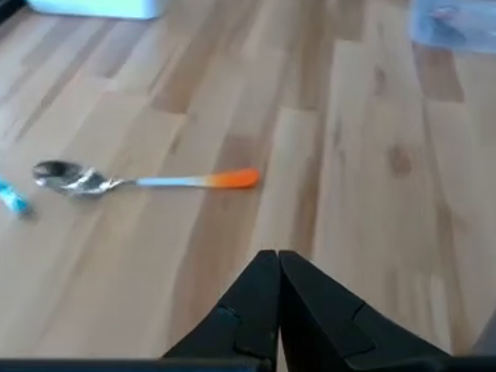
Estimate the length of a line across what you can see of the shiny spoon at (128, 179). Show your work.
Actual span: about 16.9 cm
Edge pixels: (33, 176), (253, 185)
Apparent span = sqrt((253 - 33)^2 + (185 - 176)^2) = 220 px
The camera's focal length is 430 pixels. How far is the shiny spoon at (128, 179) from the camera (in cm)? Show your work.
Distance = focal length * actual span / apparent span = 430 * 16.9 / 220 = 33.0 cm
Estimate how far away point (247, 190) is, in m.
0.338
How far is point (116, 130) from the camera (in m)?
0.388
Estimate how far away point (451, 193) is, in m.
0.336
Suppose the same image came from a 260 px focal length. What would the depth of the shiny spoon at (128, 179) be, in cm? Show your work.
Distance = focal length * actual span / apparent span = 260 * 16.9 / 220 = 20.0 cm
